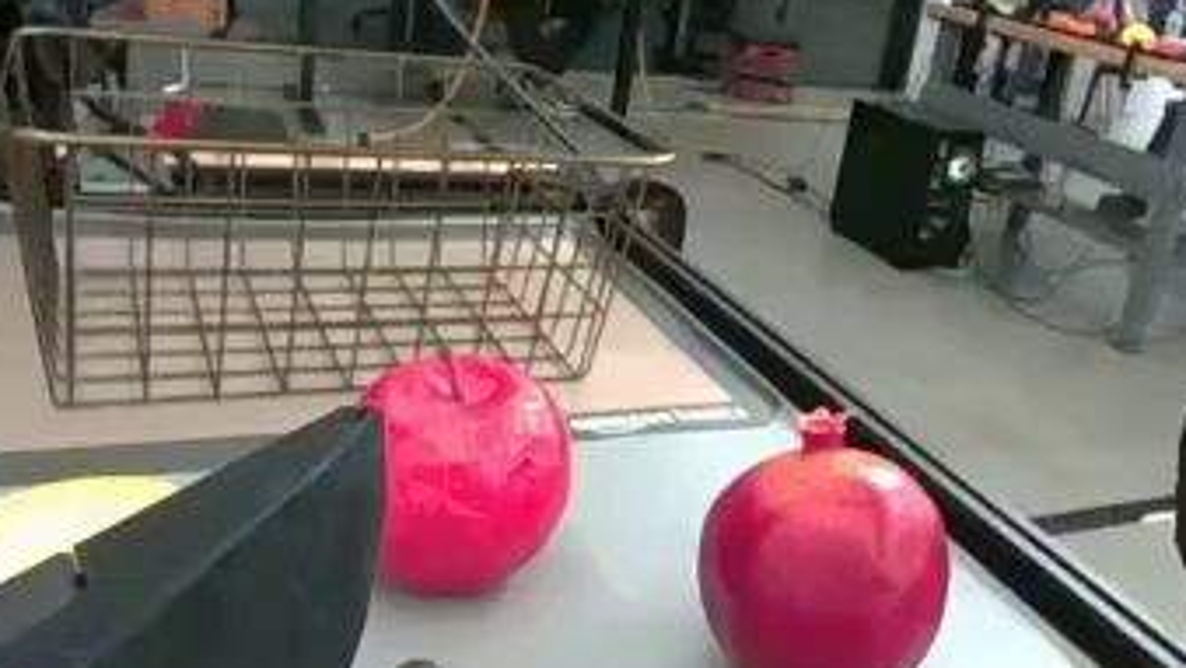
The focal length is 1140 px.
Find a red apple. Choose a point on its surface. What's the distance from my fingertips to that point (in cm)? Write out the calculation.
Where the fingertips would meet: at (807, 461), depth ≈ 10.9 cm
Red apple: at (474, 417), depth ≈ 38.1 cm
Ahead = object depth - fingertip depth = 38.1 - 10.9 = 27.2 cm
Right of the fingertips ≈ -8.5 cm
Down from the fingertips ≈ 3.2 cm
Straight-line distance = √(ahead² + right² + down²) = √(27.2² + (-8.5)² + 3.2²) = 28.7 cm
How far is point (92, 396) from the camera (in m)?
0.473
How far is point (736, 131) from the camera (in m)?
4.923
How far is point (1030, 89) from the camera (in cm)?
397.9
